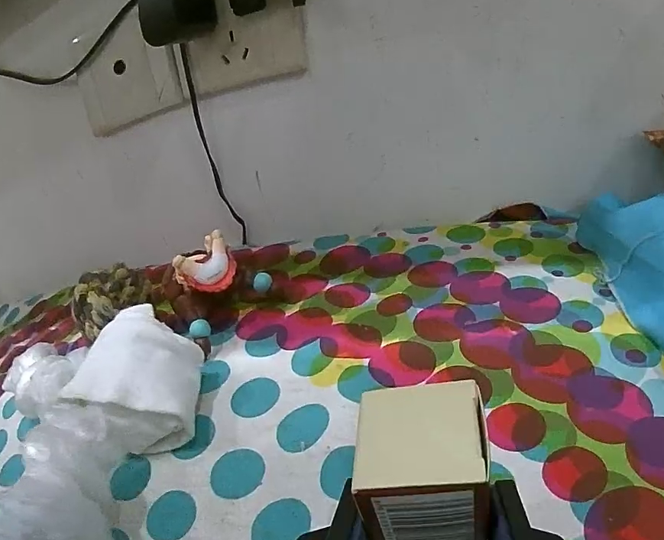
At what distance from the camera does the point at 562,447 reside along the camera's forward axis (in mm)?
144

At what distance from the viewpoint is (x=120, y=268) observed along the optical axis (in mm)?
256

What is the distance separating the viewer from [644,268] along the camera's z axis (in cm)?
18.8

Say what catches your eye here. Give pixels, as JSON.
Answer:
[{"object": "small cardboard box", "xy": [422, 467]}]

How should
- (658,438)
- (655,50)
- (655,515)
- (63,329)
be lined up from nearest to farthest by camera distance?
1. (655,515)
2. (658,438)
3. (655,50)
4. (63,329)

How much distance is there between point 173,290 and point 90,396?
0.09 m

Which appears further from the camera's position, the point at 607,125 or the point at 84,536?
the point at 607,125

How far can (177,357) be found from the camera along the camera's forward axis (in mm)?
174

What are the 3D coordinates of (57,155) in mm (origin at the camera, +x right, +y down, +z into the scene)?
(-200, -92, 297)

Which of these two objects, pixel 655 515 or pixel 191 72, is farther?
pixel 191 72

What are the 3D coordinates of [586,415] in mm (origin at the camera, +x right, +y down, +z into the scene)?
(94, 52, 152)

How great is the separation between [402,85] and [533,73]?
0.08 m

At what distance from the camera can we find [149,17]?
8.07 inches

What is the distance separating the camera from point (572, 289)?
0.725 ft

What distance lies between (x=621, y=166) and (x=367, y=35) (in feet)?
0.63

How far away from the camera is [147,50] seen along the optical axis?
10.25 inches

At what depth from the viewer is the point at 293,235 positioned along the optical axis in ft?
1.07

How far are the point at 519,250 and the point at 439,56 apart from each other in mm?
127
